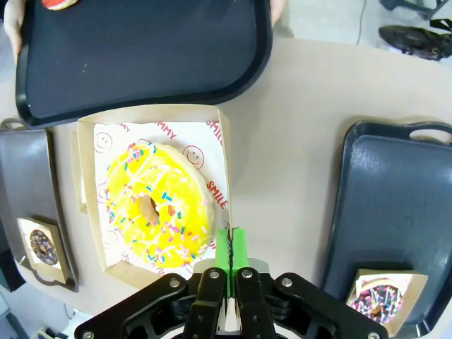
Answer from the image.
### From this vantage point, how far off is the cardboard box @ (134, 275)? Reply in plain English.
Roughly 19.1 cm from the viewpoint.

### Estimate the yellow donut's real width, not how big it looks in the image. Reply in plain English.
I'd say 8.7 cm.

### As seen in the photo, which lies farther from the camera: the yellow donut or the black tray @ (96, 56)? Reply in plain English.
It's the black tray.

